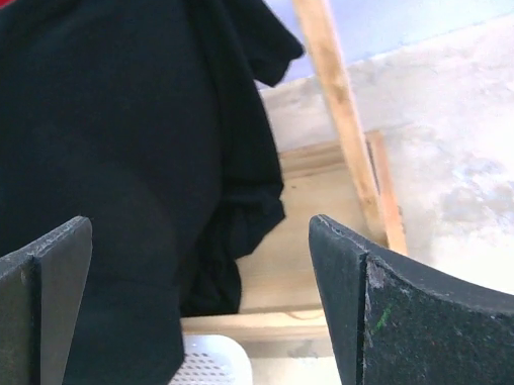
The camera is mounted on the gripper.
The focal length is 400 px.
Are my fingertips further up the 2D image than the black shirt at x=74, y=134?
No.
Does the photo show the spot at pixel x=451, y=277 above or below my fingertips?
Below.
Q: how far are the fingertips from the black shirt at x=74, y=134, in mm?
171 mm.
